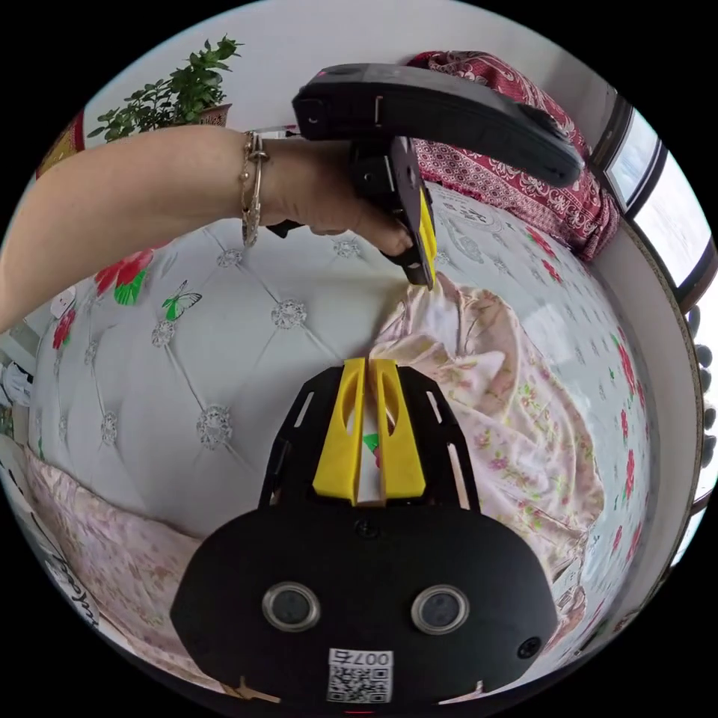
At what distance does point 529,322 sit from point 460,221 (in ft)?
0.78

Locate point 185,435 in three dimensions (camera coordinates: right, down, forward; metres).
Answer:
(-0.139, 0.054, 0.125)

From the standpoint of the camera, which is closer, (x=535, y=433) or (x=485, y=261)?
(x=535, y=433)

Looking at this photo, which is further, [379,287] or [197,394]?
[379,287]

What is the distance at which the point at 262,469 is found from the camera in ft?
0.43

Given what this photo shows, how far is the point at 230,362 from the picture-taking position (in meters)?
0.15

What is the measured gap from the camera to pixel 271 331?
0.17m

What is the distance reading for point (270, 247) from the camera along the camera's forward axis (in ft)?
0.68

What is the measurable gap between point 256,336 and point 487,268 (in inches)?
13.17

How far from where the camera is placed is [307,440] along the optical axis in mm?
73

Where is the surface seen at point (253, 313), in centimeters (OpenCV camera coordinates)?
(-9.9, -4.9, 17.4)

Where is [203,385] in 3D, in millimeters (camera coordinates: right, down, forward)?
(-129, 16, 143)

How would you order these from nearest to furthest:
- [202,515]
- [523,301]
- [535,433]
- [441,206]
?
[202,515]
[535,433]
[523,301]
[441,206]

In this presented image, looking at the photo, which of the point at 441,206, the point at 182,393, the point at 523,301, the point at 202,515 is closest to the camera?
the point at 202,515

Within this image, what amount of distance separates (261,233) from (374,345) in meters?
0.20

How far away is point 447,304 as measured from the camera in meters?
0.21

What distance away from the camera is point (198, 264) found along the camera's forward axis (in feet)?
0.60

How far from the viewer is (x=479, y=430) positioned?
0.16 m

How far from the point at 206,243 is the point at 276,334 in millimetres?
183

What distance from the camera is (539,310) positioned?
274mm

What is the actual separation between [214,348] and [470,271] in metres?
0.33

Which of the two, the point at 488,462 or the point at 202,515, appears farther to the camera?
the point at 488,462

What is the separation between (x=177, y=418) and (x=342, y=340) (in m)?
0.16
